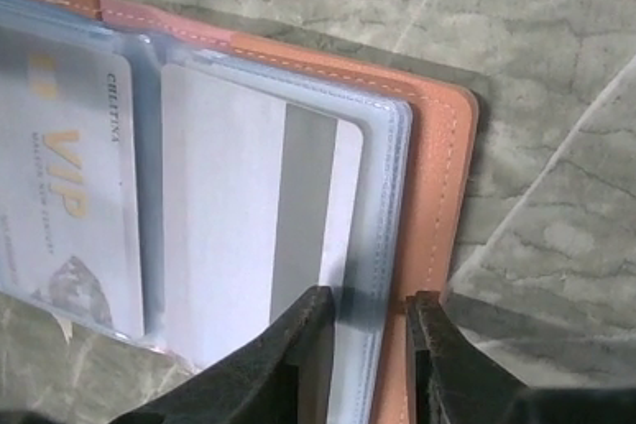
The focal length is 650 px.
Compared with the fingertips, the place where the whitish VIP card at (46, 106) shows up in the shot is higher.
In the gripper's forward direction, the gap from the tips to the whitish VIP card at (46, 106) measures 1.9 inches.
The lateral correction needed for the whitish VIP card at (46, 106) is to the left.
